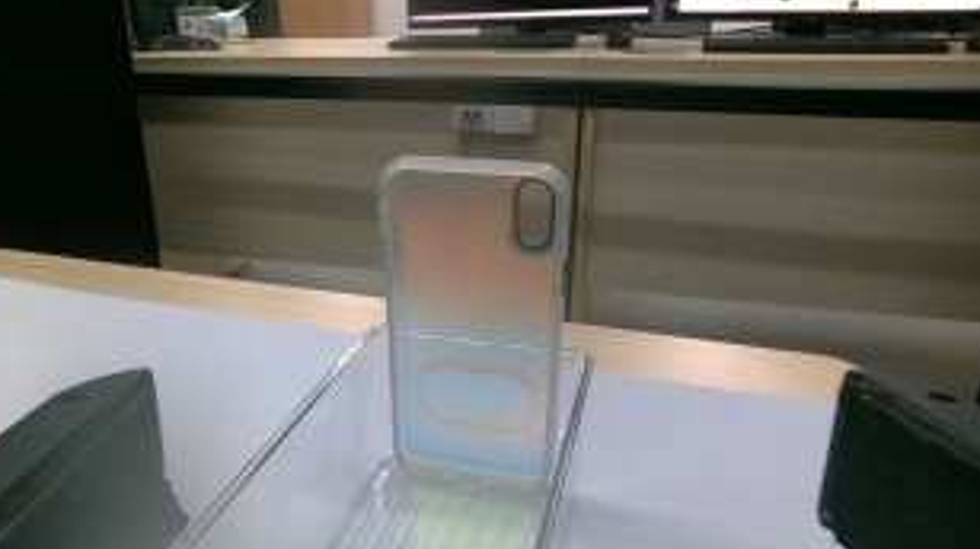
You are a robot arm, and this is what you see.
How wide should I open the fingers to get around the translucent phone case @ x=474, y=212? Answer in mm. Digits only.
72
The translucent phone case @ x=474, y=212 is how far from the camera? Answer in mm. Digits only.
267
